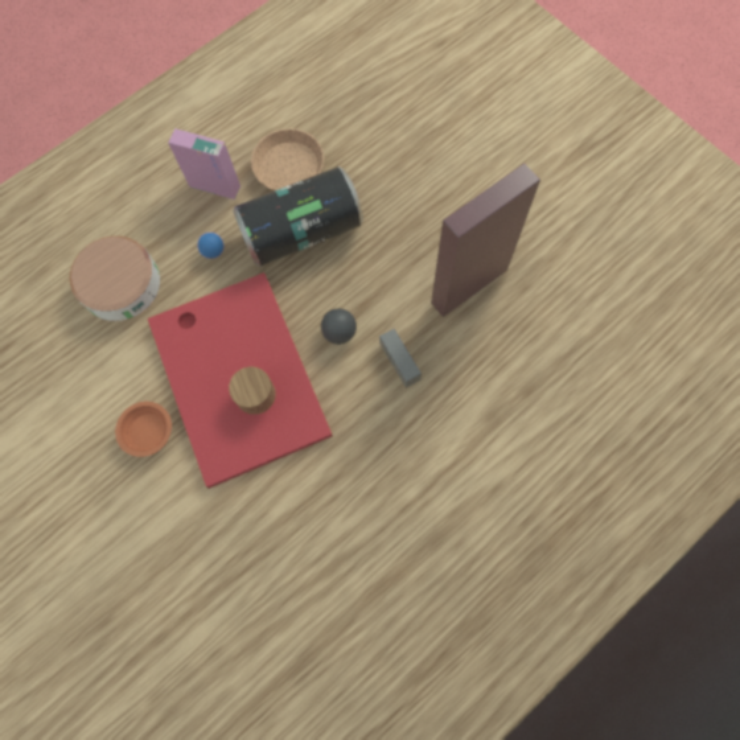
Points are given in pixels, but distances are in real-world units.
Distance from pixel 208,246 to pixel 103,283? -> Approximately 111 millimetres.
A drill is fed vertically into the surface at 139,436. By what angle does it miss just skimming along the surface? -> Approximately 89 degrees.
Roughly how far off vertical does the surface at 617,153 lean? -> Approximately 90 degrees.
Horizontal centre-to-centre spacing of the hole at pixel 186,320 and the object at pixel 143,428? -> Approximately 119 millimetres.
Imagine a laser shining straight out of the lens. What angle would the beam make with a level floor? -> Approximately 72 degrees.
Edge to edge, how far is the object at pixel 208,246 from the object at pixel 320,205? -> Approximately 22 millimetres.
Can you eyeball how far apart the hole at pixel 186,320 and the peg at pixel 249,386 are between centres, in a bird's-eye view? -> Approximately 110 millimetres.
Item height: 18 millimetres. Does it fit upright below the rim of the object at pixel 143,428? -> No.
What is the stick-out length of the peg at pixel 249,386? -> Approximately 30 millimetres.
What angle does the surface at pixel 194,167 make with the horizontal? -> Approximately 90 degrees.
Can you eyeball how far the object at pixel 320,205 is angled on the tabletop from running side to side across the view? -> Approximately 23 degrees.
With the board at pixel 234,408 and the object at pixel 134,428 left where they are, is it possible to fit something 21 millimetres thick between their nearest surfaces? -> No.
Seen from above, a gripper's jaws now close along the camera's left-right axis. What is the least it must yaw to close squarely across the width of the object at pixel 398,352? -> Approximately 24 degrees.
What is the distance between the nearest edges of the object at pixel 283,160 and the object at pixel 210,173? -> Approximately 18 millimetres.
